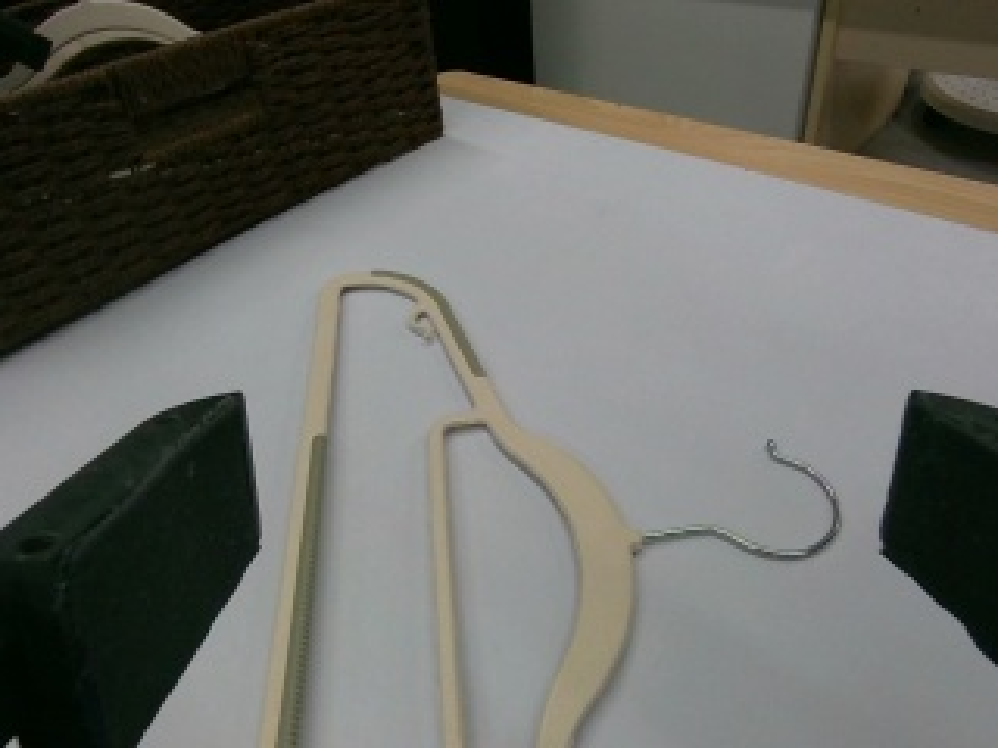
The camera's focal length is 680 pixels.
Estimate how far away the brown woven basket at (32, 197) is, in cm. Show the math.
Actual size ≈ 11.3 cm
Edges: (98, 68), (190, 252)
Apparent size = √((190 - 98)² + (252 - 68)²) = 206 px
Distance = focal length × actual size / apparent size = 680 × 11.3 / 206 = 37.3 cm
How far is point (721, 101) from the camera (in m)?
1.520
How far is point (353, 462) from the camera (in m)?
0.296
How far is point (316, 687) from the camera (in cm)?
22.2
